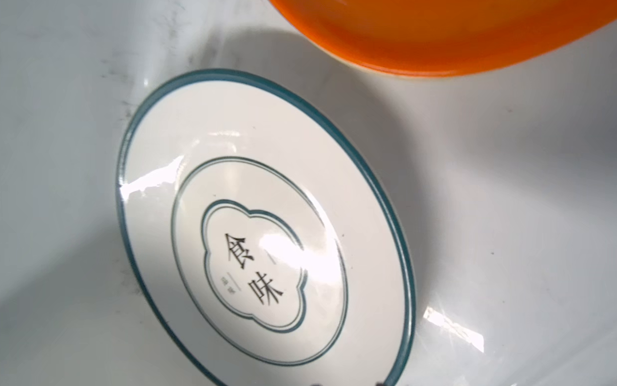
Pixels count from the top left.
How far would I have to move to get from pixel [60, 137] to pixel [568, 199] in a straight line in centimetres? Number only.
21.9
Which object, pixel [255, 148] or pixel [452, 186], has more distance to the camera?
pixel [255, 148]
which one is more distant pixel [60, 137] or pixel [568, 199]
pixel [60, 137]
Need to know the nearer one: pixel [615, 318] or pixel [155, 65].
pixel [615, 318]
From the camera, how far is pixel [605, 119] in centimetres? Number only.
9.4
